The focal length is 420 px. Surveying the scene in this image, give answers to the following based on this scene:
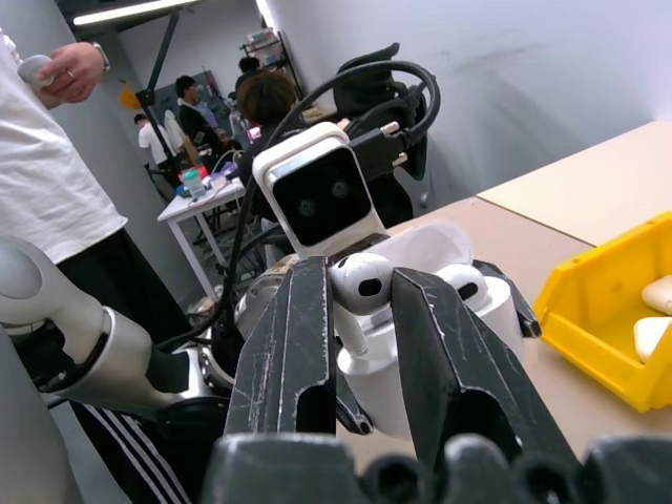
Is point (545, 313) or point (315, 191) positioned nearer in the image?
point (315, 191)

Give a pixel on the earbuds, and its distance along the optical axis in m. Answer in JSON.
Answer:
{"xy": [359, 281], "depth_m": 0.095}

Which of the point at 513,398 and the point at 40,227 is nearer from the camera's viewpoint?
the point at 513,398

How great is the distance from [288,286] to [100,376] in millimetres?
270

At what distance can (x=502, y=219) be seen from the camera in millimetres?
638

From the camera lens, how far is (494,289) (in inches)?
6.09

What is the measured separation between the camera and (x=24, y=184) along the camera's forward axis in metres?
0.80

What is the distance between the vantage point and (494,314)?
0.14 m

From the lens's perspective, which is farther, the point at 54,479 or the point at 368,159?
the point at 54,479

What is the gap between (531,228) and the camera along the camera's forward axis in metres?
0.58

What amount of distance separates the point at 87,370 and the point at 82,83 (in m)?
0.79

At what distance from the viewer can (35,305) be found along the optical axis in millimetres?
255

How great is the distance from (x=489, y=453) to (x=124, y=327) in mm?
315

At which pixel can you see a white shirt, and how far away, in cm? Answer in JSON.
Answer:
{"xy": [47, 179], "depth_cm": 83.0}

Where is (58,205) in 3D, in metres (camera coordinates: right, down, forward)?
(-0.557, -0.094, 0.842)

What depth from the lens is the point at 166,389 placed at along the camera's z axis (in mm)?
326

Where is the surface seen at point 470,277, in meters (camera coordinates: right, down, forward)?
(0.050, 0.010, 0.149)

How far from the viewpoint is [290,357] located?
0.206ft

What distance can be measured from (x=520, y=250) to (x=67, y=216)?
85.3cm
